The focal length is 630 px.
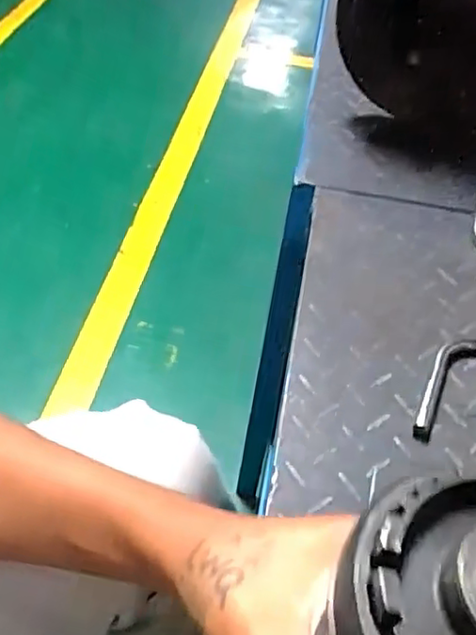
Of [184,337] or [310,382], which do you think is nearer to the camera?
[310,382]

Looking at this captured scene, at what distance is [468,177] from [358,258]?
0.183 m

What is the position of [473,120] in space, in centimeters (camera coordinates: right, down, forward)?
(30.0, -25.0, 82.1)

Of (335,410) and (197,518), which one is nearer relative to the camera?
(197,518)

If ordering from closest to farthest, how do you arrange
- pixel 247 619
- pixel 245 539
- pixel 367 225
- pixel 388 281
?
1. pixel 247 619
2. pixel 245 539
3. pixel 388 281
4. pixel 367 225

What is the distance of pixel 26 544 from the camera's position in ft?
1.010

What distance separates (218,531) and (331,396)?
0.255 metres

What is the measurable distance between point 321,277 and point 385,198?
0.156 meters

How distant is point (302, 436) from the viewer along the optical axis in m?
0.472

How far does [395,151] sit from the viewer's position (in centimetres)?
78.0

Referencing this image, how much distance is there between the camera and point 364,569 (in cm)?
15.5

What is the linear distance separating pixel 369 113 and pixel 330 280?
1.133ft

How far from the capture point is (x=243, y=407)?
1.478 metres

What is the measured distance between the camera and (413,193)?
27.59 inches

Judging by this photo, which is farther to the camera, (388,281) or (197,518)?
(388,281)

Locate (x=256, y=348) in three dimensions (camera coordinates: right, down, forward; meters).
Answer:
(0.041, 0.071, 1.440)

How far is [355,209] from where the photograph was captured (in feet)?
2.244

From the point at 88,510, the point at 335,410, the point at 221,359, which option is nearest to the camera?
the point at 88,510

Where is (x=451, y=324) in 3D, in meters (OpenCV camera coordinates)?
(0.184, 0.006, 0.554)

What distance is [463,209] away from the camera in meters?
0.673

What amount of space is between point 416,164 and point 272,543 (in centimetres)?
60.3

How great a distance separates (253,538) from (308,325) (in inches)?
12.33

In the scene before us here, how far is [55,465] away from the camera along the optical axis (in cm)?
31.4
